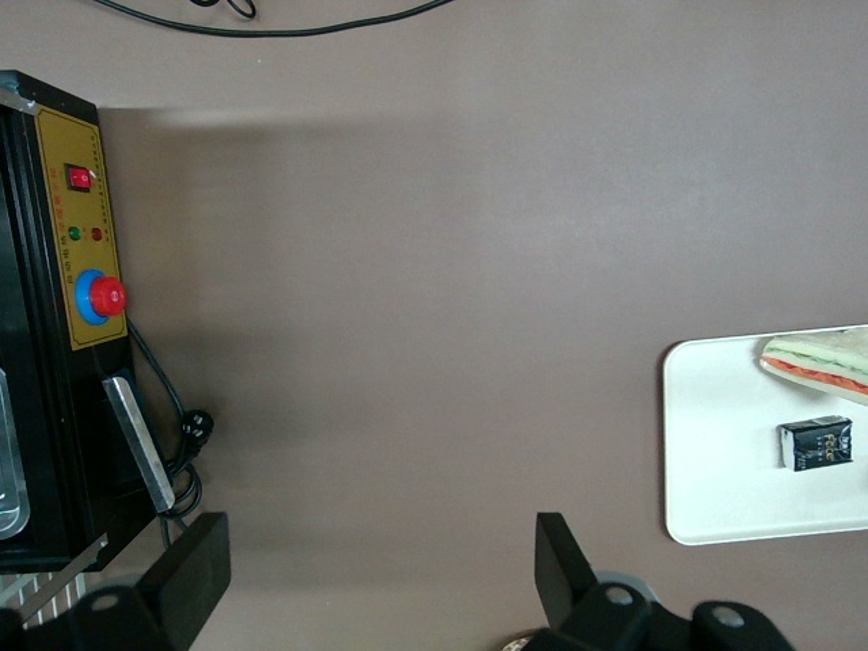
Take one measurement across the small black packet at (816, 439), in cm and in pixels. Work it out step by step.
True size: about 5.3 cm
Opposite edges: (813, 420), (821, 466)
Apparent size = sqrt((821 - 813)^2 + (466 - 420)^2) = 47 px
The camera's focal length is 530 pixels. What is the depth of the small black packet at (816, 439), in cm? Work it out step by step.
Distance from the camera = focal length * true size / apparent size = 530 * 5.3 / 47 = 59.8 cm
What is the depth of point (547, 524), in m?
0.127
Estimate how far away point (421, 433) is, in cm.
61.5
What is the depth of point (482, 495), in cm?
63.0
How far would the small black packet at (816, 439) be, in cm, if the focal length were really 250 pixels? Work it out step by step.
Distance from the camera = focal length * true size / apparent size = 250 * 5.3 / 47 = 28.2 cm
